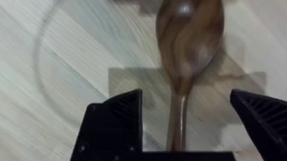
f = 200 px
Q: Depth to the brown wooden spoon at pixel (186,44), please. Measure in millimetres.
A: 190 mm
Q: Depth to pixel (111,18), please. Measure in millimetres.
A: 222 mm
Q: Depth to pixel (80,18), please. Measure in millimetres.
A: 224 mm
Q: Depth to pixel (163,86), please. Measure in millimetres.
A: 235 mm
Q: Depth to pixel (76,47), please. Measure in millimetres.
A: 231 mm
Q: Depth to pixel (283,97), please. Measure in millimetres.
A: 230 mm
